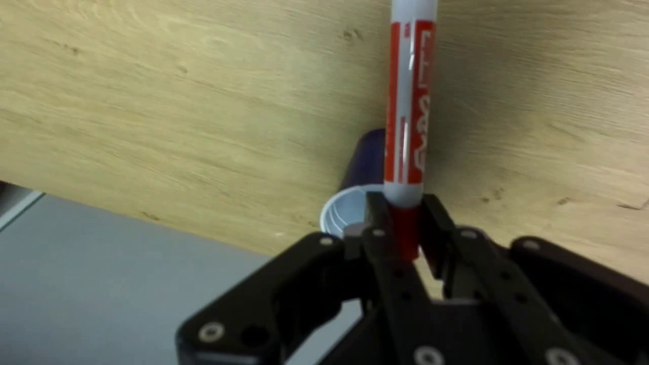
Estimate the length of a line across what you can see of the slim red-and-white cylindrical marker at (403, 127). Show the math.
Physical size ≈ 1.6 cm
Edge pixels: (386, 127), (427, 129)
Size in pixels = sqrt((427 - 386)^2 + (129 - 127)^2) = 41 px
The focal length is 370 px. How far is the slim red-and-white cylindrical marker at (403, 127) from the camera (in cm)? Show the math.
Depth = focal length * physical size / size in pixels = 370 * 1.6 / 41 = 14.4 cm
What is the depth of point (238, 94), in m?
0.397
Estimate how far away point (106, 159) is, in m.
0.495
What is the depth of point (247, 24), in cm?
35.1
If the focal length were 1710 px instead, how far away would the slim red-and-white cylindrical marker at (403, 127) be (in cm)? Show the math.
Depth = focal length * physical size / size in pixels = 1710 * 1.6 / 41 = 66.7 cm
